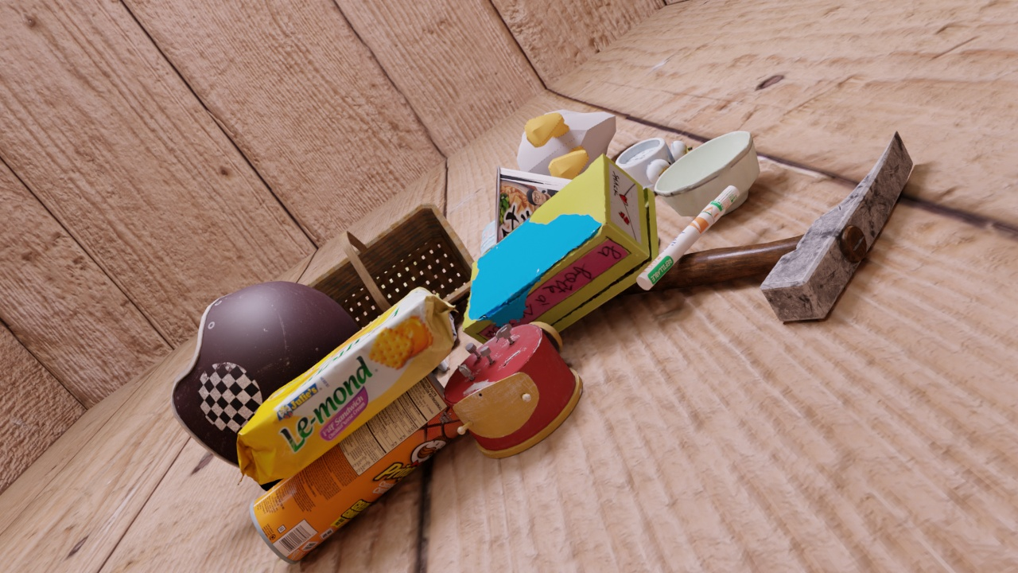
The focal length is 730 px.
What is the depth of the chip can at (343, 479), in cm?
72.7
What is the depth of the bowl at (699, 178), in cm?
81.4
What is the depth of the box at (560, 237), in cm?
77.9
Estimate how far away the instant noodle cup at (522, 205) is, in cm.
99.2
